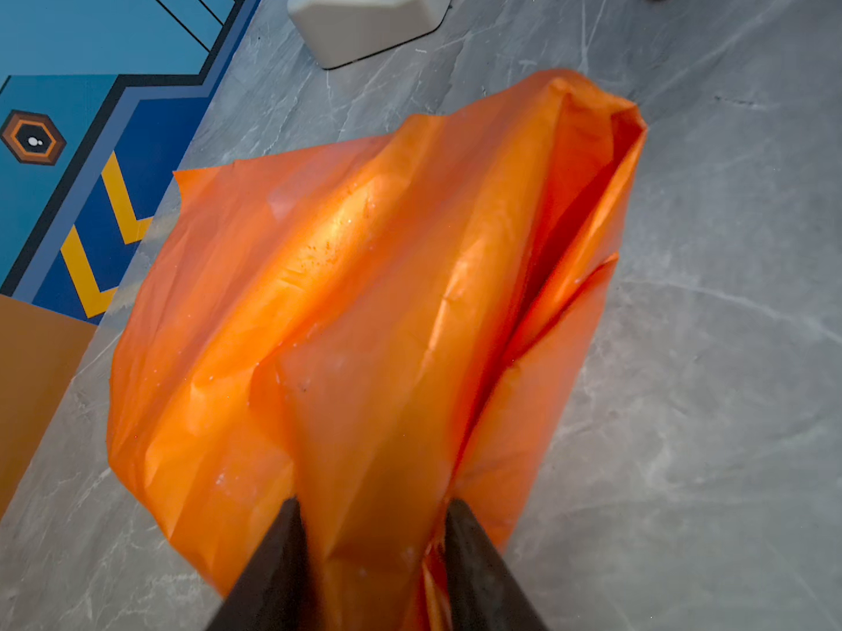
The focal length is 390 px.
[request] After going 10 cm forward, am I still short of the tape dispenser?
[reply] yes
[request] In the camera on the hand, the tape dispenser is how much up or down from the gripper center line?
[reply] up by 13.2 cm
